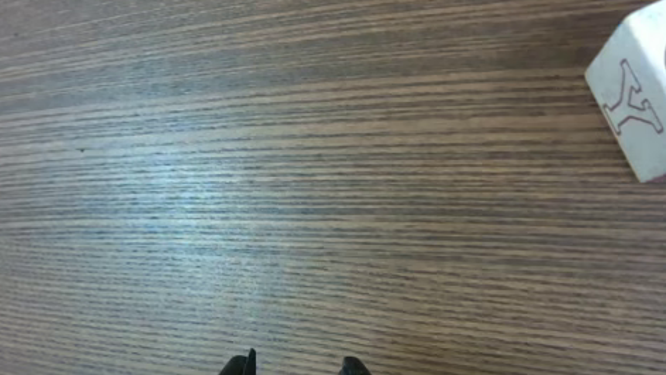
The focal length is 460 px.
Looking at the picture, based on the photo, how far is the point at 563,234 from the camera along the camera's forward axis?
0.392 feet

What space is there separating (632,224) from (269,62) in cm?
11.0

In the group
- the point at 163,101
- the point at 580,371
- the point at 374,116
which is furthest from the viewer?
the point at 163,101

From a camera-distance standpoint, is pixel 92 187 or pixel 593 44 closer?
pixel 593 44

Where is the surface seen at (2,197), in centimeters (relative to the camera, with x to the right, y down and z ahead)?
(-13.2, 0.4, 17.1)

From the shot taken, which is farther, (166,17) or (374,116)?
(166,17)

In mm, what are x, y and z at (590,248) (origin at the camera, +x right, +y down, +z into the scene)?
(63, 15, 117)

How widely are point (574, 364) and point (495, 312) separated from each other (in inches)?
0.83

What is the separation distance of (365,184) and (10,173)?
0.143m

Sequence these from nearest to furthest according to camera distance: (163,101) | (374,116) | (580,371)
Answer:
(580,371), (374,116), (163,101)

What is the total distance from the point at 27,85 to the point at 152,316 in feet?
0.362

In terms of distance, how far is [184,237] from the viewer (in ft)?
0.481

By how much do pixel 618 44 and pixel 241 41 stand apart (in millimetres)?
106

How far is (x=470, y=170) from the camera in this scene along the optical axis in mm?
128

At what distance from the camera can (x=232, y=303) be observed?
5.46 inches

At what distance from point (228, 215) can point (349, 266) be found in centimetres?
4.2

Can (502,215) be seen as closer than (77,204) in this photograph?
Yes

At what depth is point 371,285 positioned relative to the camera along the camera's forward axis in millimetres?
129

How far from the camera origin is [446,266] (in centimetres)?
12.5

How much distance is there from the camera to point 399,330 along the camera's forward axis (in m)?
0.125

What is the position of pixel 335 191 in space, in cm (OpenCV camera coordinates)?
(0.1, 0.1, 13.6)

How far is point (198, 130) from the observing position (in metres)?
0.152

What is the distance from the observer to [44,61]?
0.177m
